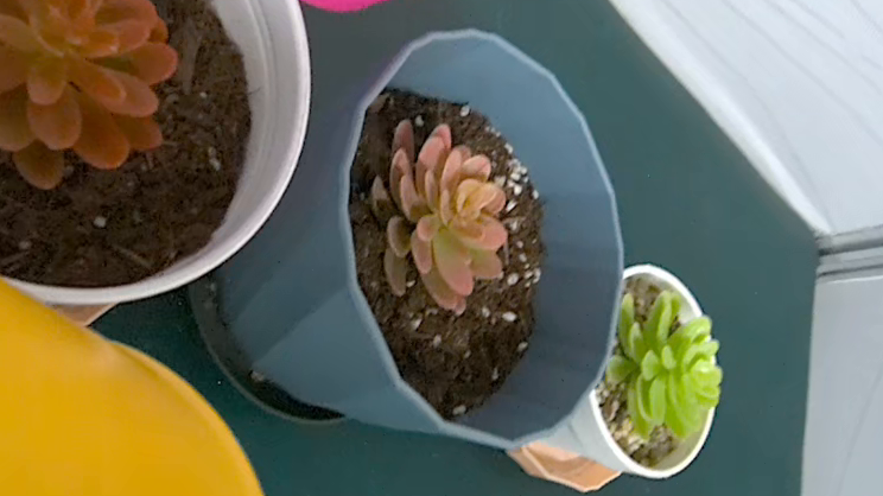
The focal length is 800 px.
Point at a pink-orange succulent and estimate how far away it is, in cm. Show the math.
Position in the image: (443, 201)
Endpoints: (377, 211), (501, 222)
Size in pixels = √((501 - 377)² + (222 - 211)²) = 124 px
Real size ≈ 4.8 cm
Depth = focal length × real size / size in pixels = 800 × 4.8 / 124 = 31.0 cm
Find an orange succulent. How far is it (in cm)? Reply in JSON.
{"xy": [55, 52], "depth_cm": 20.1}
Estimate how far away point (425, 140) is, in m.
0.292
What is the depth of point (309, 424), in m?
0.361
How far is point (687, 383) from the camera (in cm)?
36.7
